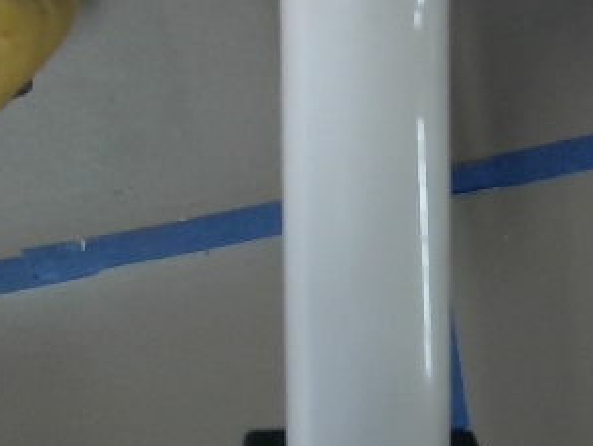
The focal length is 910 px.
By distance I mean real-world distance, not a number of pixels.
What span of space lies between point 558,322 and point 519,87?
0.072m

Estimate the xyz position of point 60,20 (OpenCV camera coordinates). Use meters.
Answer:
(-0.046, -0.039, 0.174)

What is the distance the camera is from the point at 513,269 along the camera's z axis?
0.815ft

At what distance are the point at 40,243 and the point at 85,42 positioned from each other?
56 mm

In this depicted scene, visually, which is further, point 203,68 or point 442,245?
point 203,68

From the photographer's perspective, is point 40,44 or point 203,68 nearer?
point 40,44

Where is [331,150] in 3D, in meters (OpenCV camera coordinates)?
(0.005, -0.009, 0.119)

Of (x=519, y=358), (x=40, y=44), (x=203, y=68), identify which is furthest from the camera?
(x=519, y=358)

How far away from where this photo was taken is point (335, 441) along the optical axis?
0.416ft

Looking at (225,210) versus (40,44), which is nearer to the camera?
(40,44)

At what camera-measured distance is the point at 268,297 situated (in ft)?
0.813

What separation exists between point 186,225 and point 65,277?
0.035 meters

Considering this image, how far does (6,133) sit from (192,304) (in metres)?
0.067

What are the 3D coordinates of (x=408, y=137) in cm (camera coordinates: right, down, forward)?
(1.5, -1.1, 11.8)

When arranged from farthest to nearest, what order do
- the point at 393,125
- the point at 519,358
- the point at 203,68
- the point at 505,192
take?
1. the point at 519,358
2. the point at 505,192
3. the point at 203,68
4. the point at 393,125

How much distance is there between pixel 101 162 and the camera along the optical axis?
225 mm

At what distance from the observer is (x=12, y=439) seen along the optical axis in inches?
10.41

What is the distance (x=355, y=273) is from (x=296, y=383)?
1.8cm

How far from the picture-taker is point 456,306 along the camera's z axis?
0.254m

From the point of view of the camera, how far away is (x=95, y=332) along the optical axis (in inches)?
9.82

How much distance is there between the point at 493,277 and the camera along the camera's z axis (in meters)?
0.250

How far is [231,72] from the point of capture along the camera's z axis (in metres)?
0.216
